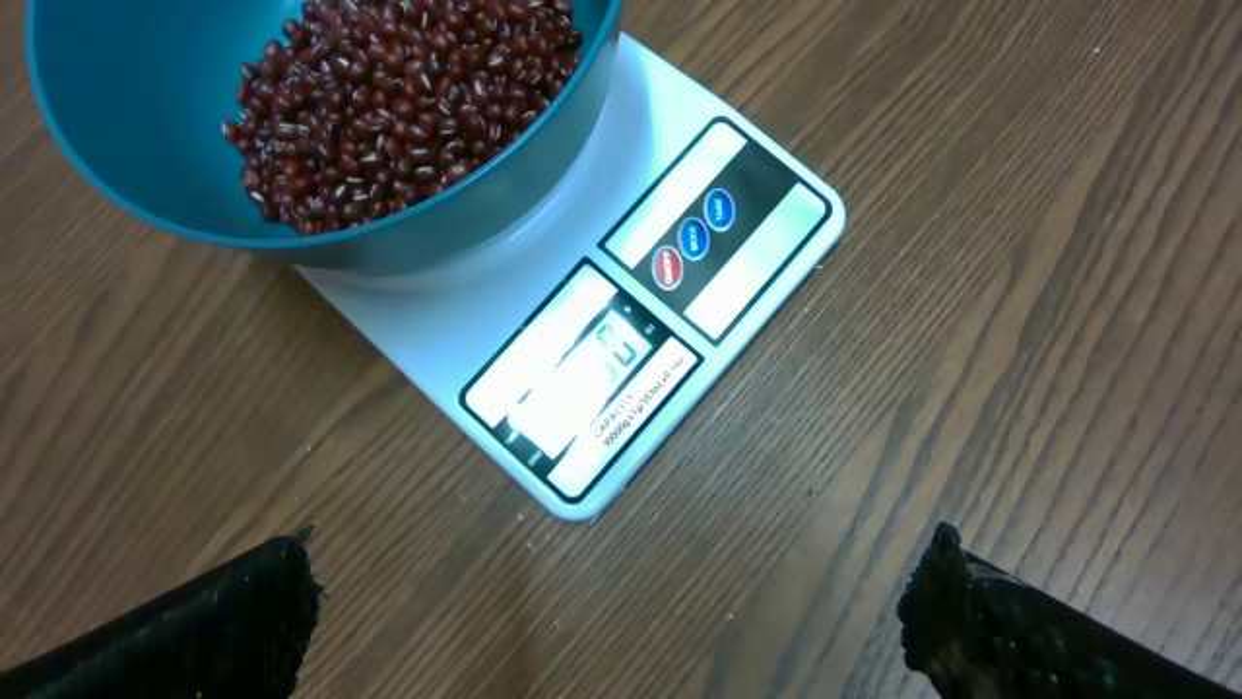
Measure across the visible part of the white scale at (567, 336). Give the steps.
Real size ≈ 15.2 cm
Edge pixels: (437, 406), (722, 102)
Size in pixels = √((722 - 437)² + (406 - 102)²) = 417 px
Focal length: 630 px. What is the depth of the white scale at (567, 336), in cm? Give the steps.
Distance = focal length × real size / size in pixels = 630 × 15.2 / 417 = 23.0 cm
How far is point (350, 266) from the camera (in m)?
0.171
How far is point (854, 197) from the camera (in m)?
0.243
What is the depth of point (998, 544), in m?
0.210
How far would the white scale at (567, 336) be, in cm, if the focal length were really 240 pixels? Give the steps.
Distance = focal length × real size / size in pixels = 240 × 15.2 / 417 = 8.7 cm
